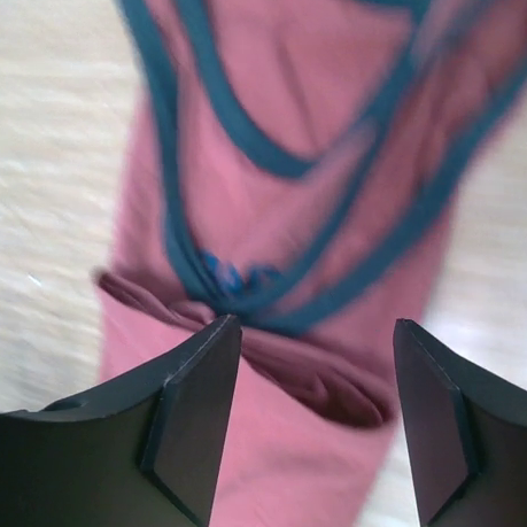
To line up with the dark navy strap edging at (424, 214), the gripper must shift right.
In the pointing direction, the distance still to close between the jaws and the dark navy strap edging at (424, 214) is 9.1 cm.
